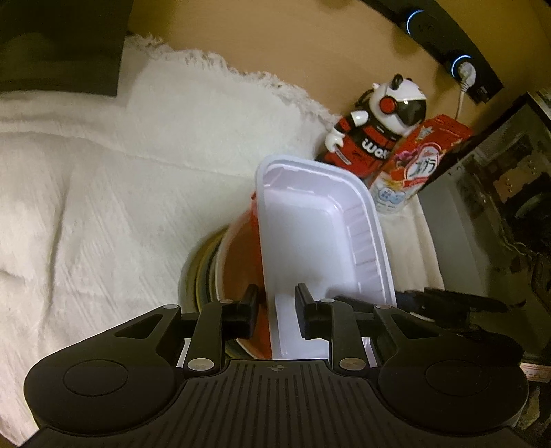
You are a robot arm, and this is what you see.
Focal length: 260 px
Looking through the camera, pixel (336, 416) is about 4.3 centimetres away.
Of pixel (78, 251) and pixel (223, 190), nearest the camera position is pixel (78, 251).
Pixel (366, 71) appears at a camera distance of 38.4 centimetres.
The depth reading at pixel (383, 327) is 8.0 centimetres.
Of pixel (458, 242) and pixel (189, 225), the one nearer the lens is pixel (189, 225).
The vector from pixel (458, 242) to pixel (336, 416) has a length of 55.2 centimetres.
